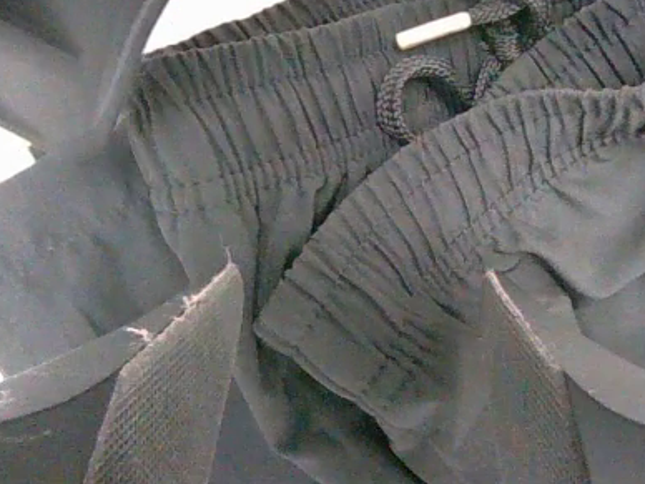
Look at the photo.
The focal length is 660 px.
camera range to point (x=359, y=97)	7 inches
camera proximity point (x=39, y=308) vs point (x=605, y=93)	Point (x=605, y=93)
point (x=280, y=313) distance from viewpoint	7 inches
